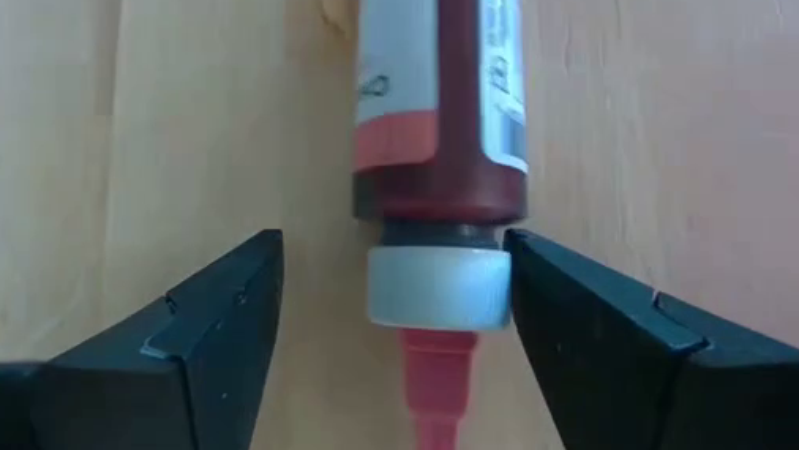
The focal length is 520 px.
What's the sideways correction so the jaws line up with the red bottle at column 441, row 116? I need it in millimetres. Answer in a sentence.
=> The side offset from the fingertips to the red bottle works out to 4 millimeters to the right.
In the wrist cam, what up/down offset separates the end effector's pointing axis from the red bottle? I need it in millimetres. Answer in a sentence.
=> On the wrist cam picture, the red bottle is away from where the fingers aim, vertically, by 33 millimeters up.
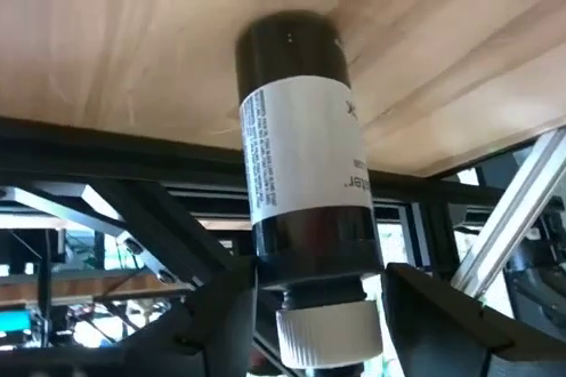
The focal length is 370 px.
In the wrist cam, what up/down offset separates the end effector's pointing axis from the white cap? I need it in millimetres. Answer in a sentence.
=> On the wrist cam picture, the white cap is away from where the fingers aim, vertically, by 3 millimeters down.
